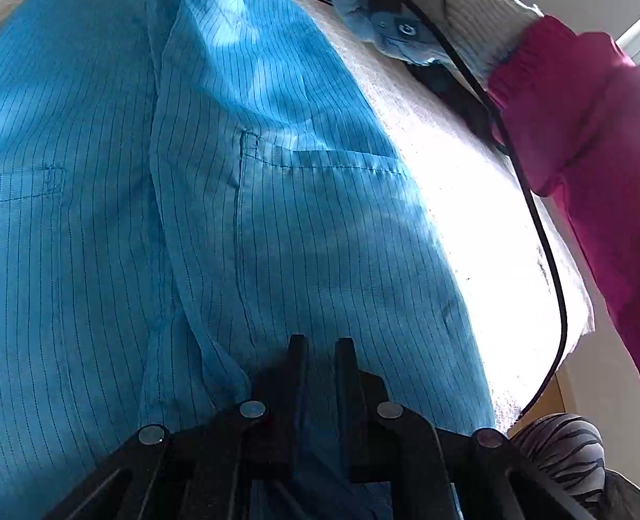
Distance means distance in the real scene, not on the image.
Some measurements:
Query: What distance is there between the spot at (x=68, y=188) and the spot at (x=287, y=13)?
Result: roughly 0.295 m
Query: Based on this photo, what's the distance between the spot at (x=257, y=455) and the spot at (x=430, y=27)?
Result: roughly 0.179 m
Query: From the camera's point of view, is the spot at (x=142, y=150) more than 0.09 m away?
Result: yes
